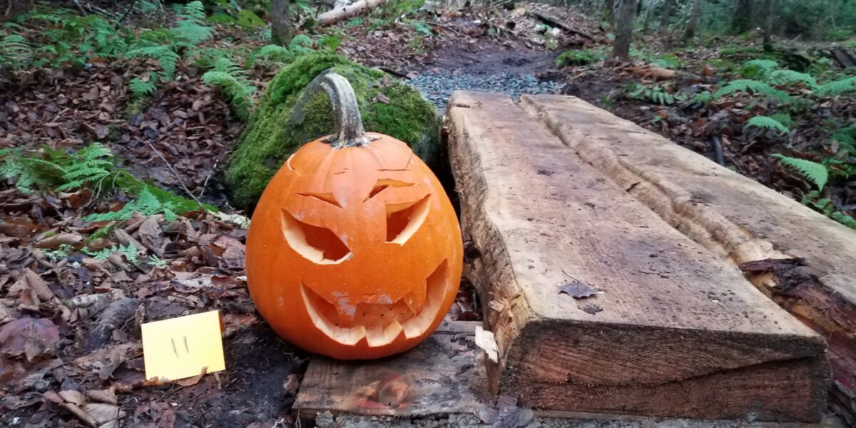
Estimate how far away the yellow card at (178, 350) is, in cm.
174.8
